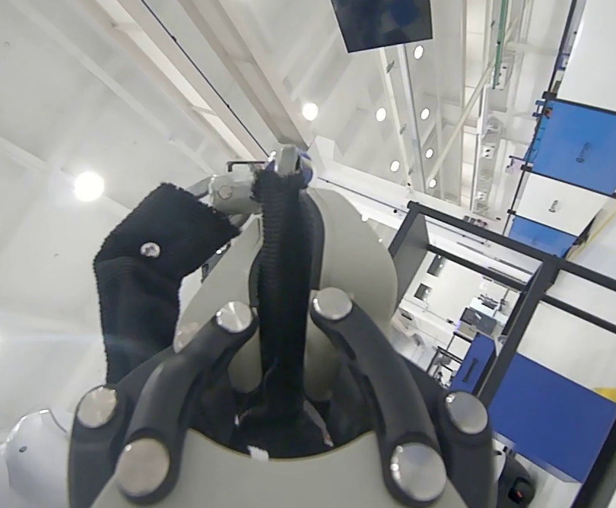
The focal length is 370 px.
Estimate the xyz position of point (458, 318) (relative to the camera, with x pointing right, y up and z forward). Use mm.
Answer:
(2236, -966, 5636)

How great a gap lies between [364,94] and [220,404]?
21.846 feet

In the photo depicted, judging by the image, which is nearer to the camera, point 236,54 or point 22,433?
point 22,433

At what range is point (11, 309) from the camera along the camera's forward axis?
3.831m

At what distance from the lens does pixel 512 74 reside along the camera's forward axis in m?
5.611

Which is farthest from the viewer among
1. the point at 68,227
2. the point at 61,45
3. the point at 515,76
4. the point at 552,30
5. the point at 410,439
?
the point at 515,76

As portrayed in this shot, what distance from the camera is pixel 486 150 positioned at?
6565mm

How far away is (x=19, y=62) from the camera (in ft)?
9.766

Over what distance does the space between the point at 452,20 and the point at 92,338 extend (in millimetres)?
6865

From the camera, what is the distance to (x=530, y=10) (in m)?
4.516

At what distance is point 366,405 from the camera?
76mm

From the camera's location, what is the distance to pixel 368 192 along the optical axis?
211.30 inches

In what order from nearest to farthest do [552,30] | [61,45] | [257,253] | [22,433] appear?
[257,253], [22,433], [61,45], [552,30]

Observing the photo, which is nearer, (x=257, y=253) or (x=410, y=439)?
(x=410, y=439)

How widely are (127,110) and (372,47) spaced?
8.949ft

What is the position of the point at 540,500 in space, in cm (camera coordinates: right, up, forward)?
(167.8, -178.5, 271.8)

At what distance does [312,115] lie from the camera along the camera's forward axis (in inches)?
214.42

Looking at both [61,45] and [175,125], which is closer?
[61,45]

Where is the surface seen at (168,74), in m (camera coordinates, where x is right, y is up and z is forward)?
(-1.478, 1.874, 3.588)

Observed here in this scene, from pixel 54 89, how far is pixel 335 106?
3.907m

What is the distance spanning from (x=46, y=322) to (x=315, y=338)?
5.148m

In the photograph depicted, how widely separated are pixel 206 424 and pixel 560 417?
2.392 metres

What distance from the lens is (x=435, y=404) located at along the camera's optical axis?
81 millimetres
